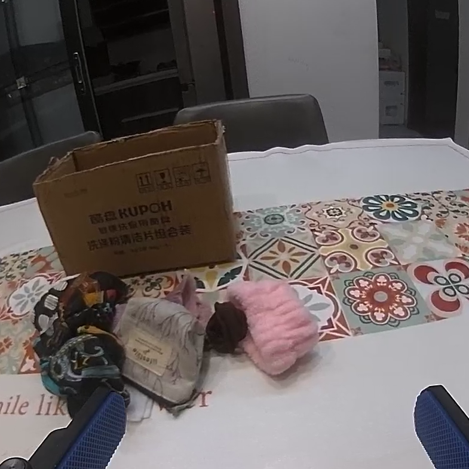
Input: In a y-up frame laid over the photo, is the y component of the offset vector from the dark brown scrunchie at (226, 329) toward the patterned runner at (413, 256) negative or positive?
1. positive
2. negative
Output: 1
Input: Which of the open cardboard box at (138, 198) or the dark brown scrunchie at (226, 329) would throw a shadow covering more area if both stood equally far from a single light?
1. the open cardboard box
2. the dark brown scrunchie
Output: 1
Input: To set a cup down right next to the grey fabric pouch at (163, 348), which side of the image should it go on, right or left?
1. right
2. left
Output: 2
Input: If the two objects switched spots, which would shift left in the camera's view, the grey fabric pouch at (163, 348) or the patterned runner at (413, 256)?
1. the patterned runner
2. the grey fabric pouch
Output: 1
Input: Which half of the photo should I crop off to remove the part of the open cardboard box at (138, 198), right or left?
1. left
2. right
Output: 1
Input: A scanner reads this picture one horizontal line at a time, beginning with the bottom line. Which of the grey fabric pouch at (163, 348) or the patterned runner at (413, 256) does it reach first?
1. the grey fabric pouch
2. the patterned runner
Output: 1
